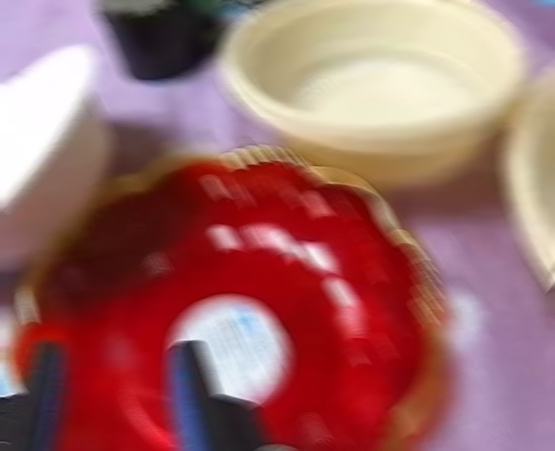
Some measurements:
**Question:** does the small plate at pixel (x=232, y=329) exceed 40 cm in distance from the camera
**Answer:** no

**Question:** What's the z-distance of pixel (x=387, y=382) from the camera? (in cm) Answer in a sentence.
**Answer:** The estimated depth of pixel (x=387, y=382) from the camera is 19.0 cm.

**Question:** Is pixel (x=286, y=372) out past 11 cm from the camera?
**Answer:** yes

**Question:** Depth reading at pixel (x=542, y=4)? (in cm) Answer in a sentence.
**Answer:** Pixel (x=542, y=4) appears at a camera distance of 32.6 cm.

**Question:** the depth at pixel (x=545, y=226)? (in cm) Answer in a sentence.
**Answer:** The distance between the lens and pixel (x=545, y=226) is 18.4 cm.

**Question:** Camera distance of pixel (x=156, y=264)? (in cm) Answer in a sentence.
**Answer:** From the viewpoint of this photo, pixel (x=156, y=264) is 22.6 cm away.

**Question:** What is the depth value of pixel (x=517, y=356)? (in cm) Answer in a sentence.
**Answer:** Along the camera's viewing axis, pixel (x=517, y=356) is 19.7 cm out.

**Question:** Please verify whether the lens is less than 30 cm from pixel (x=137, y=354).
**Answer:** yes

